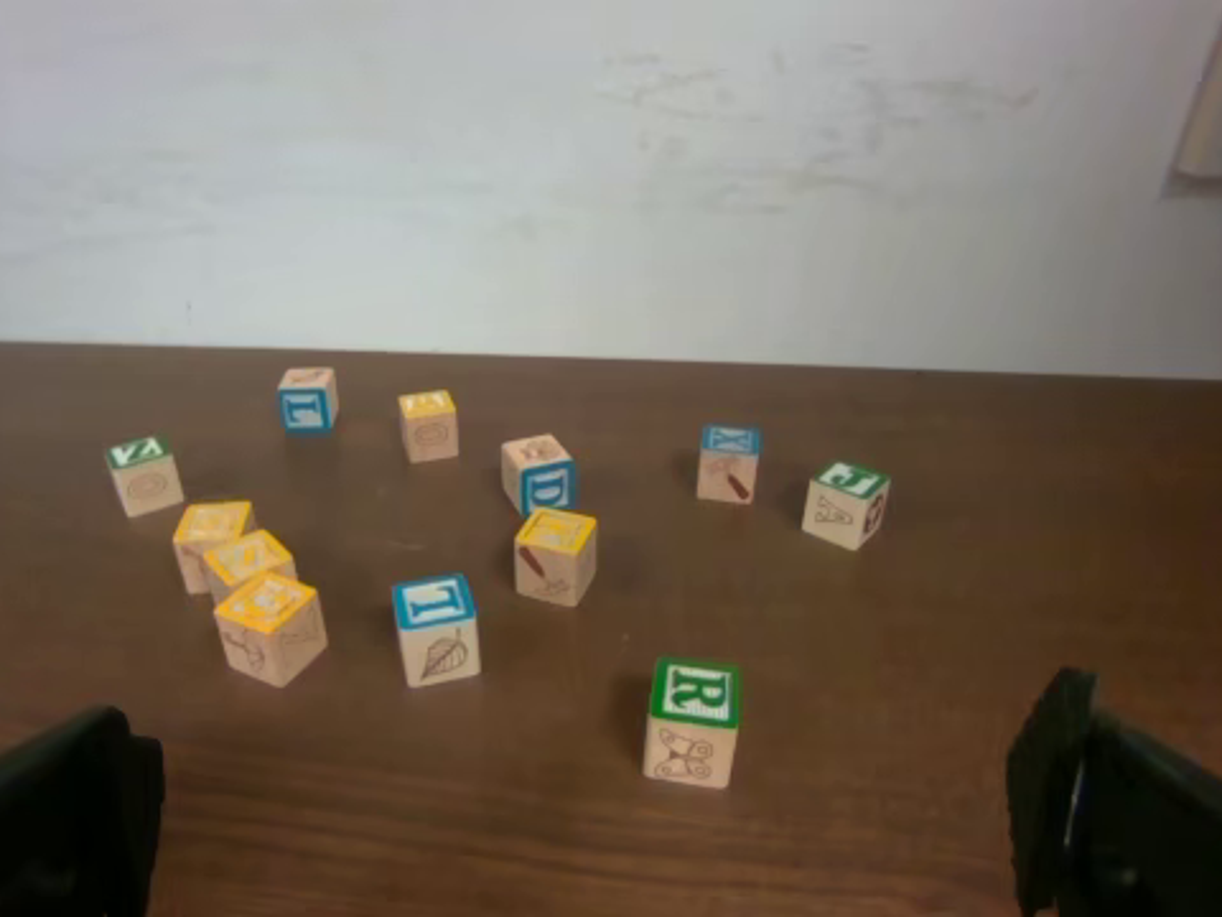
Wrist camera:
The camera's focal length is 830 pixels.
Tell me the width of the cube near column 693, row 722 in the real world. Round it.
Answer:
about 1 inch
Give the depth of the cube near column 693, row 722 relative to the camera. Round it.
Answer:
about 11 inches
